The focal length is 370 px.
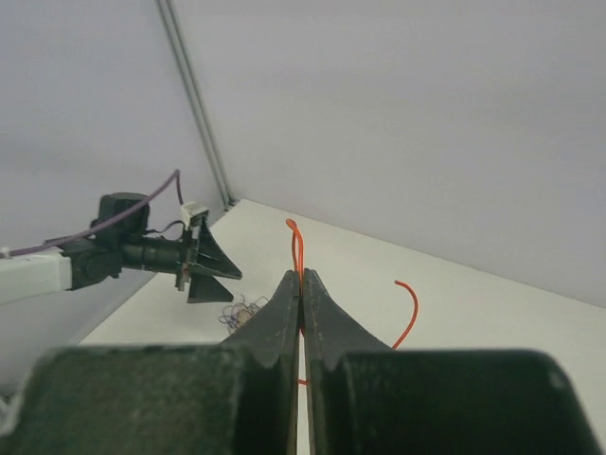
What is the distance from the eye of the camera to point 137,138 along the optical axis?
87.4cm

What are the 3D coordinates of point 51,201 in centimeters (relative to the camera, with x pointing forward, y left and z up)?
(75.4, 52.1, 6.4)

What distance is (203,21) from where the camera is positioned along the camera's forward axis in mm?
815

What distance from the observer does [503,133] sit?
0.621m

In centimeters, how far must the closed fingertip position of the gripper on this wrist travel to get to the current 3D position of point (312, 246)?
80.8

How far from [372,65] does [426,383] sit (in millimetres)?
724

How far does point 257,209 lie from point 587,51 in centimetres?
82.4

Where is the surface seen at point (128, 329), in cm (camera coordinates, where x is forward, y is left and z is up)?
(82.2, 39.4, -21.6)

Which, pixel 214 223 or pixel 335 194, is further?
pixel 214 223

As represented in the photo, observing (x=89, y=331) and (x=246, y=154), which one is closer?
(x=89, y=331)

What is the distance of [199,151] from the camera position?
1.046 metres

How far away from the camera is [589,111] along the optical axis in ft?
1.762

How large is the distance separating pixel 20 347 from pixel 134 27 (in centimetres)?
73.3

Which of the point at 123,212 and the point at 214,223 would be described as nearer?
the point at 123,212

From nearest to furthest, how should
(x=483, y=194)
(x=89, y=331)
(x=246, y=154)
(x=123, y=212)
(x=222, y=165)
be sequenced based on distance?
(x=123, y=212), (x=483, y=194), (x=89, y=331), (x=246, y=154), (x=222, y=165)

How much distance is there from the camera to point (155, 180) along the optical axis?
950 mm

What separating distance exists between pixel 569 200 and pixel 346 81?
455mm

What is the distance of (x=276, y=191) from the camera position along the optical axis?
41.50 inches

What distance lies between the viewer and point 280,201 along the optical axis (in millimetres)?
1072

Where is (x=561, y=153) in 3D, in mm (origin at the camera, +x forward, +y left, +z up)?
(591, -415, 129)

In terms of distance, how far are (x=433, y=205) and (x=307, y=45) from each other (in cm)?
41.6

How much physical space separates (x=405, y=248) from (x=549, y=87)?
46.0 centimetres

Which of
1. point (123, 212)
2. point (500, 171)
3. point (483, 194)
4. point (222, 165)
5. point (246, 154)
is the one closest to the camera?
point (123, 212)

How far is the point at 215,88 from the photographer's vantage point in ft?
3.035

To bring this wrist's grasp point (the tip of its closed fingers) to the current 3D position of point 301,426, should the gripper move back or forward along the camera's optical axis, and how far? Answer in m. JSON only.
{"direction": "back", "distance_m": 0.057}

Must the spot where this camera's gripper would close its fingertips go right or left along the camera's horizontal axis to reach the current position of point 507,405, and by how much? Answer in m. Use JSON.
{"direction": "right", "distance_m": 0.018}

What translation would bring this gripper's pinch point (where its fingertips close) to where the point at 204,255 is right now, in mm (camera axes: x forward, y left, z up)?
(440, 158, -19)
